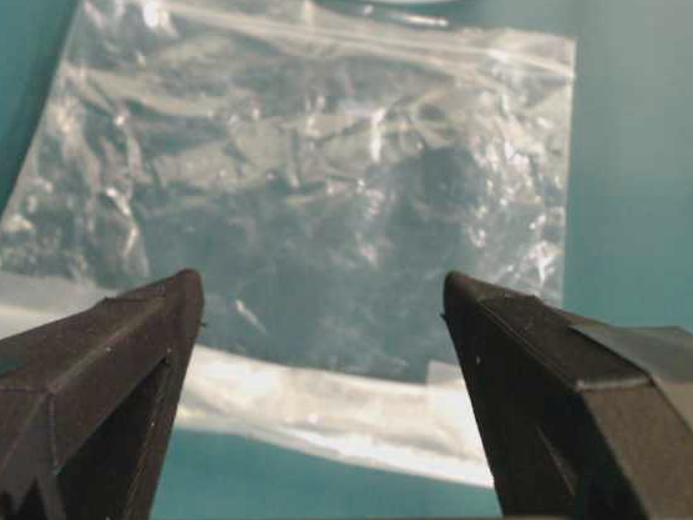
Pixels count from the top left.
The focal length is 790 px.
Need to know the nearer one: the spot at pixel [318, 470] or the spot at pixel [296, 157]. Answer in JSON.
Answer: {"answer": "spot at pixel [318, 470]"}
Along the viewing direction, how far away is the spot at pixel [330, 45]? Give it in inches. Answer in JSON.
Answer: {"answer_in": 13.6}
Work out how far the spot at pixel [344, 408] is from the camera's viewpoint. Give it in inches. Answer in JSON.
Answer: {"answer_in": 10.9}
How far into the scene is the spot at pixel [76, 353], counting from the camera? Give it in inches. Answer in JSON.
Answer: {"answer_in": 3.6}
